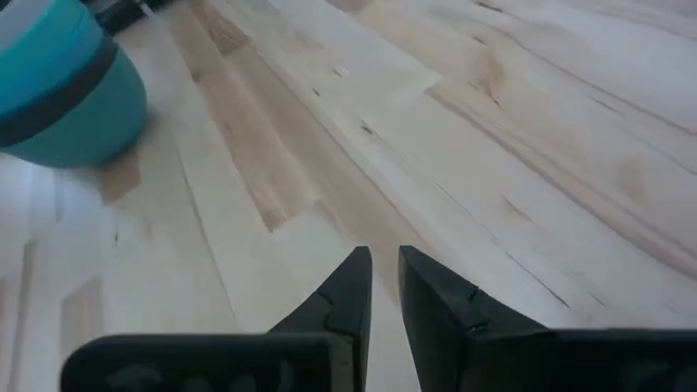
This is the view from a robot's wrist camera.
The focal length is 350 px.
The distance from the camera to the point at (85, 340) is 253 mm.
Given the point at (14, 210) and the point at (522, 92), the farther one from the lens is the point at (14, 210).
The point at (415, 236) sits 211 mm from the camera.
